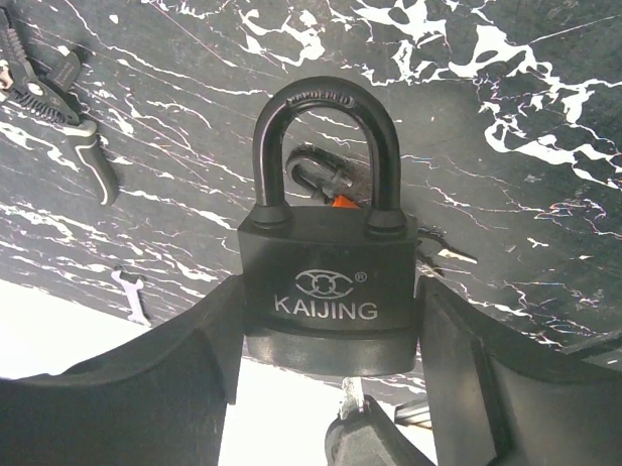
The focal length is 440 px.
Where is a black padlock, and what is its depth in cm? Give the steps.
Pixel: (328, 257)
Edges: (322, 76), (332, 374)
Span in pixels = sqrt((332 - 322)^2 + (374 - 76)^2) = 298 px
True span ≈ 8.7 cm
Distance from the camera = focal length * true span / span in pixels = 440 * 8.7 / 298 = 12.8 cm
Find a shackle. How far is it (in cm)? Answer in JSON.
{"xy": [322, 91], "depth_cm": 11.2}
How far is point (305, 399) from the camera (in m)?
0.754
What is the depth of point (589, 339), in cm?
39.0
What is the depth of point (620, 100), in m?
0.198
